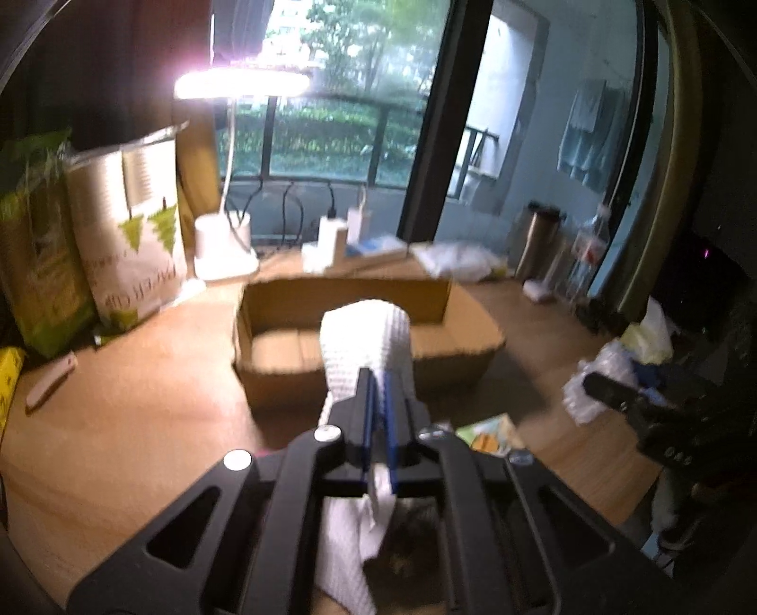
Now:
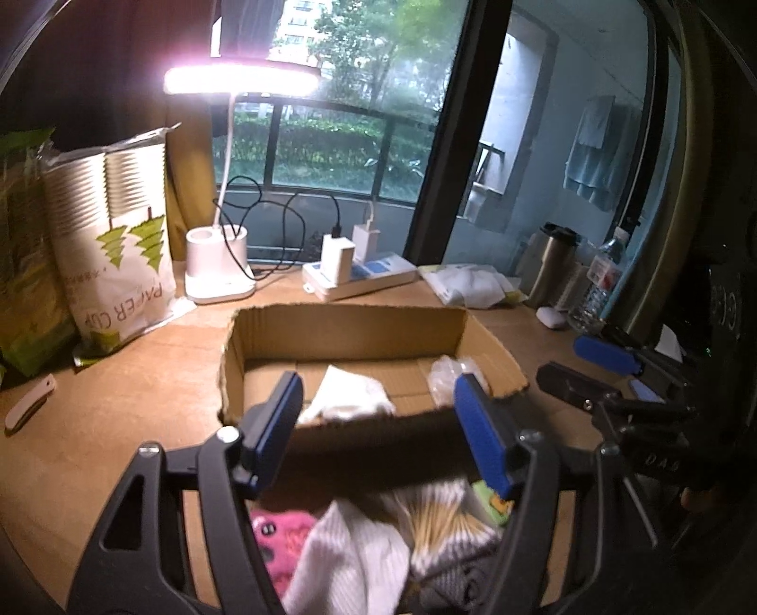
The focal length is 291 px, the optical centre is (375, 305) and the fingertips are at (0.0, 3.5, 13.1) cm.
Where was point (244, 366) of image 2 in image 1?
[252, 332]
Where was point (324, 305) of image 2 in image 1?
[321, 279]
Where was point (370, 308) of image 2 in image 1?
[362, 281]
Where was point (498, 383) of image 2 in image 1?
[477, 343]
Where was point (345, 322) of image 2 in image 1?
[340, 294]
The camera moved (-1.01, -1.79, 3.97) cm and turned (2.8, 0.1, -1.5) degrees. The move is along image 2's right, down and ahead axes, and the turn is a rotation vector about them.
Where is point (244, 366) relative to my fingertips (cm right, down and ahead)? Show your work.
In image 1: (252, 332)
Lens distortion: too large to triangulate
Estimated depth ≈ 26.6 cm
Right of the camera ≈ -13.1 cm
Down from the camera ≈ 6.2 cm
From the fingertips = (right, down, depth) - fingertips = (-13.1, 6.2, 26.6) - (0.0, 3.5, 13.1) = (-13.1, 2.7, 13.5) cm
If I closed now, would that point be between the fingertips? no
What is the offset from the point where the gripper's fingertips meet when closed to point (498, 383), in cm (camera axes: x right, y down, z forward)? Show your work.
In image 1: (477, 343)
Lens distortion: too large to triangulate
Estimated depth ≈ 27.8 cm
Right of the camera ≈ 13.0 cm
Down from the camera ≈ 8.3 cm
From the fingertips = (right, down, depth) - fingertips = (13.0, 8.3, 27.8) - (0.0, 3.5, 13.1) = (13.0, 4.8, 14.7) cm
If I closed now, would that point be between the fingertips? no
